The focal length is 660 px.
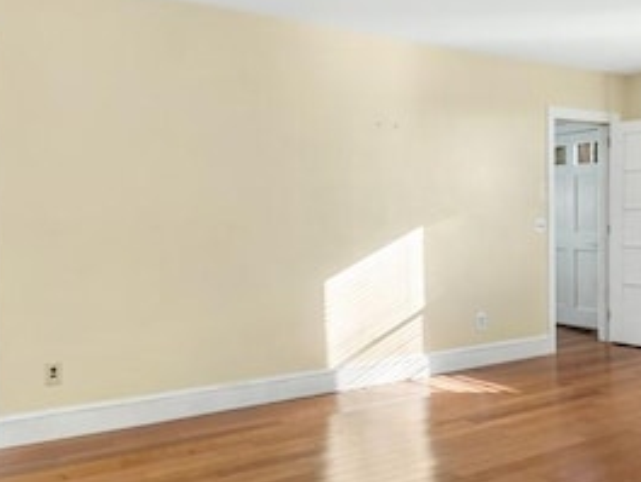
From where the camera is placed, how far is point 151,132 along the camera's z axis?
3.72 m

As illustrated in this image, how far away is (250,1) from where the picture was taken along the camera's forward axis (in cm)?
389

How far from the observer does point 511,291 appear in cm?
553

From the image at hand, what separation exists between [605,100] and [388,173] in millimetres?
2629

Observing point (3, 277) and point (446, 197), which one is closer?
point (3, 277)

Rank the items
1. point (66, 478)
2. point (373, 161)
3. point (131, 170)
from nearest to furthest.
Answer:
point (66, 478)
point (131, 170)
point (373, 161)

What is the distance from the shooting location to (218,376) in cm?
400

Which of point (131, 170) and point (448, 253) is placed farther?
point (448, 253)

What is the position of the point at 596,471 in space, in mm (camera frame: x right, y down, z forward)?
(1239, 1042, 3099)

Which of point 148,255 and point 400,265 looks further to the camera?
point 400,265

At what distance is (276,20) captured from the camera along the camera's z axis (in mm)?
4195

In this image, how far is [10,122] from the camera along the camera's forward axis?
3.27m

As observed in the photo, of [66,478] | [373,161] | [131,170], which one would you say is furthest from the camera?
[373,161]

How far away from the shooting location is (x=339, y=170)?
452 centimetres

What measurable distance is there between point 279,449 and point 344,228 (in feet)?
5.60

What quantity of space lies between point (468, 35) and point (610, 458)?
2.93 metres

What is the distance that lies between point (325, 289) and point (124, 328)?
140 cm

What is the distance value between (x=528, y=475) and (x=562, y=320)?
177 inches

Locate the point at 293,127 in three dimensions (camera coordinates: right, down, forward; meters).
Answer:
(-0.19, -0.74, 4.30)

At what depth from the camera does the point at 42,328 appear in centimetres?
338

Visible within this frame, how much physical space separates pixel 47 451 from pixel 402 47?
3.54m

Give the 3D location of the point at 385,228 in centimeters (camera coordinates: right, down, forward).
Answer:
(45, -9, 477)

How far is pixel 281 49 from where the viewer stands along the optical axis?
423cm
